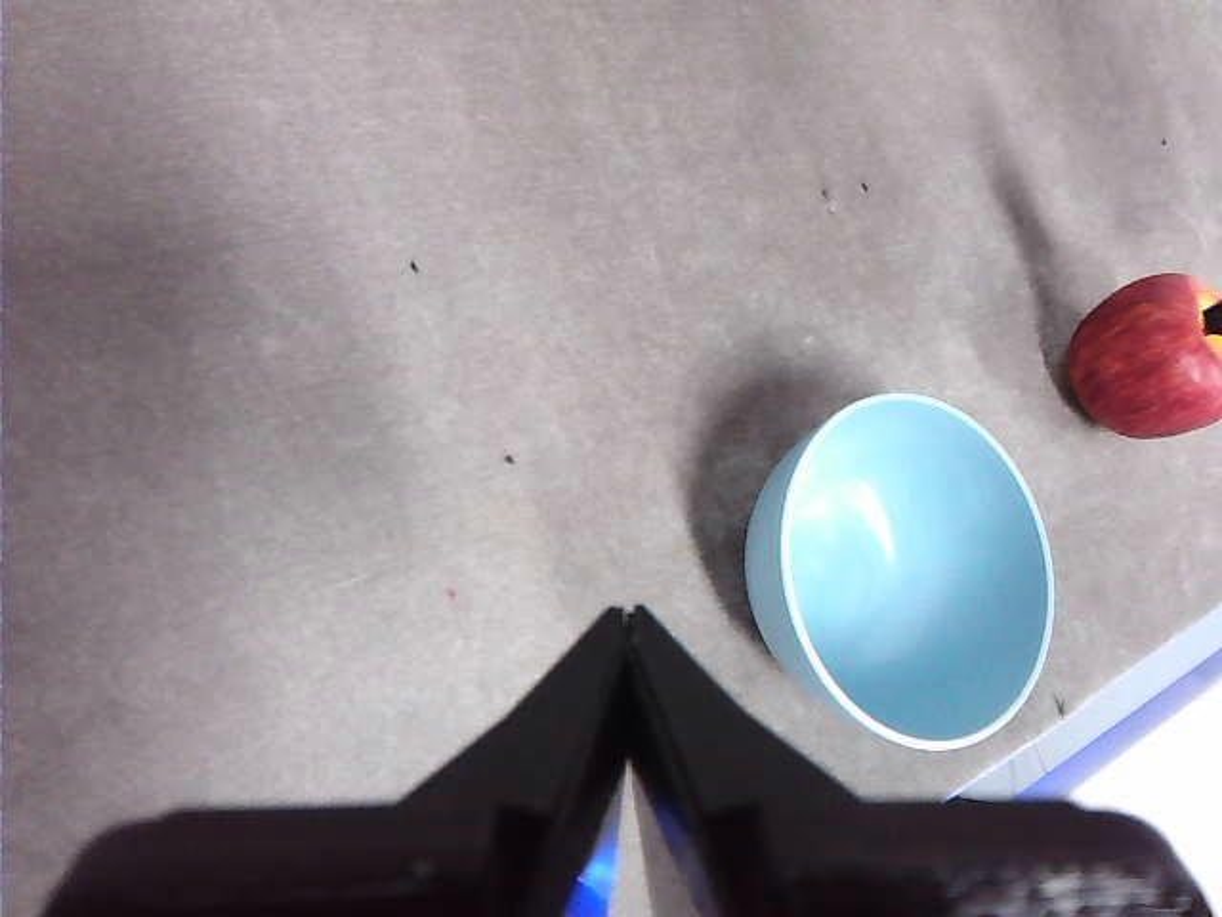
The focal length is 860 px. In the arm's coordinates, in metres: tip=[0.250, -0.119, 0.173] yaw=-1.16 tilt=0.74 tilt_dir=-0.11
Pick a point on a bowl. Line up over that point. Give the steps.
Bowl: pixel (898, 568)
Going straight down, the gripper lands at: (411, 687)
Offset right in the image: about 0.192 m
Offset up in the image: about 0.045 m
Image right, in the arm's axes = (cos(yaw), sin(yaw)) = (cos(-1.16), sin(-1.16)) = (0.399, -0.917)
Image up, in the arm's axes = (-sin(yaw), cos(yaw)) = (0.917, 0.399)
Move = offset right * image right + offset up * image up = 0.192 * (0.399, -0.917) + 0.045 * (0.917, 0.399) = (0.118, -0.158) m
Target = tip + move = (0.250, -0.119) + (0.118, -0.158) = (0.368, -0.277) m
Length of the move = sqrt(0.118^2 + (-0.158)^2) = 0.197 m
Already lined up (within 0.02 m)? 0.197 >= 0.02, so no
